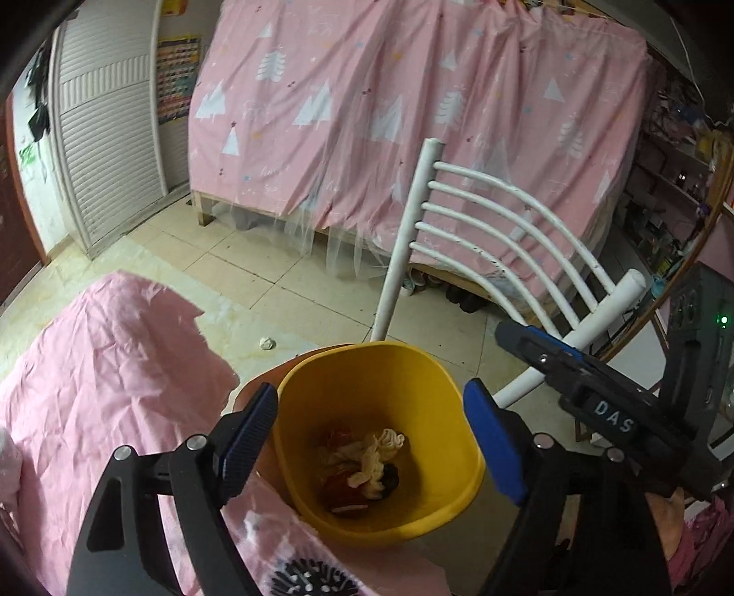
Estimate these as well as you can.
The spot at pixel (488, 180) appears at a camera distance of 334mm.
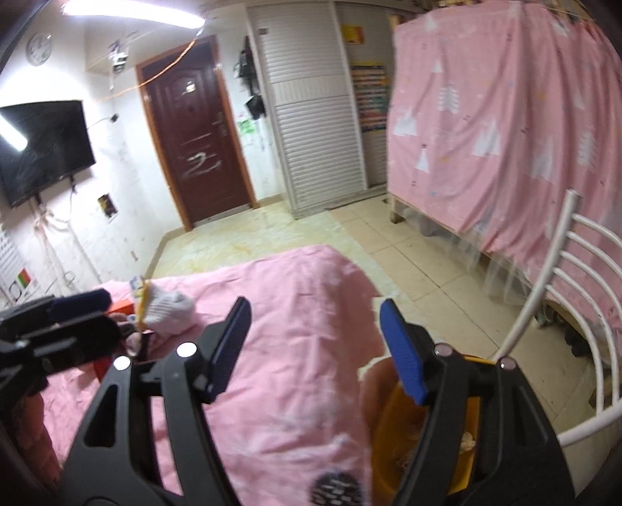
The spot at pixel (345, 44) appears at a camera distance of 1514mm.
